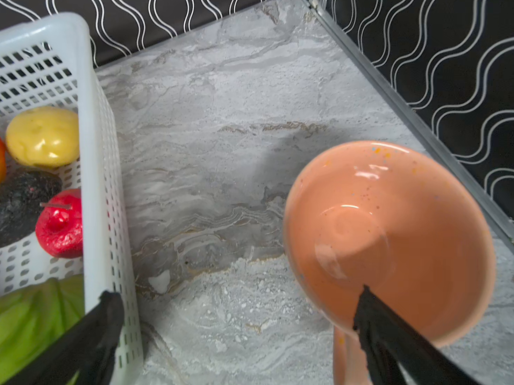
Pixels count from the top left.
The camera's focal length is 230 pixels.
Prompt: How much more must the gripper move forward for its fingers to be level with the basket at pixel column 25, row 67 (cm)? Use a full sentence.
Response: Along where the gripper points, the separation between its tips and the basket is 21.4 centimeters.

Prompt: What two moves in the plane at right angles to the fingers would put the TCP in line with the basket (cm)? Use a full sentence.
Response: Aiming the tool tip at the basket without moving forward requires 22.8 centimeters left and 6.7 centimeters up.

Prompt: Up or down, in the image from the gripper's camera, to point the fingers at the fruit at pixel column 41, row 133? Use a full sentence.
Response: To line up on the fruit at pixel column 41, row 133, the camera view shows the gripper should go up.

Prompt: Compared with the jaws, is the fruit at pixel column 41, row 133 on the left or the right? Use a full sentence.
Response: The side of the gripper that the fruit at pixel column 41, row 133 is on is the left.

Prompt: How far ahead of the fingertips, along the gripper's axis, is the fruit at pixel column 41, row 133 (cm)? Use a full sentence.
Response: The approach-axis offset between the TCP and the fruit at pixel column 41, row 133 is 17.4 centimeters.

